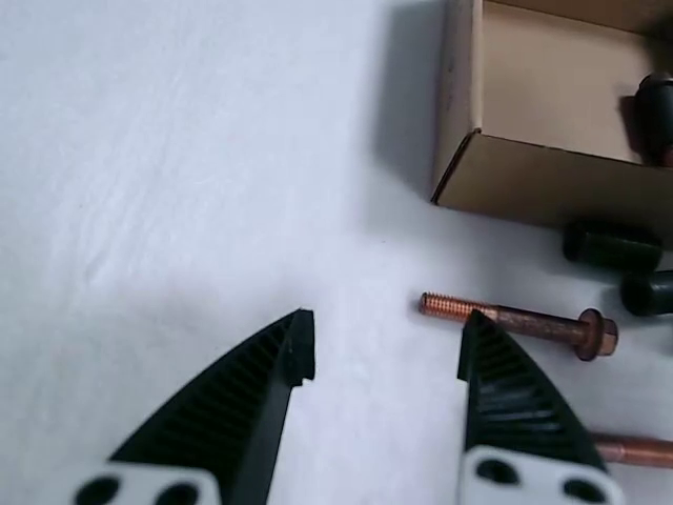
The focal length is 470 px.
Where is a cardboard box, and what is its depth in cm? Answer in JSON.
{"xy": [541, 78], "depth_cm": 26.1}
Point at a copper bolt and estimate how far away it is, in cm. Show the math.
Position in the image: (615, 447)
Edges: (631, 464), (633, 436)
Apparent size = √((633 − 631)² + (464 − 436)²) = 28 px
Real size ≈ 1.0 cm
Depth = focal length × real size / apparent size = 470 × 1.0 / 28 = 16.8 cm
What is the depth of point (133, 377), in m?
0.171
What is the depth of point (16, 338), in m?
0.173
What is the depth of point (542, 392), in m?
0.096
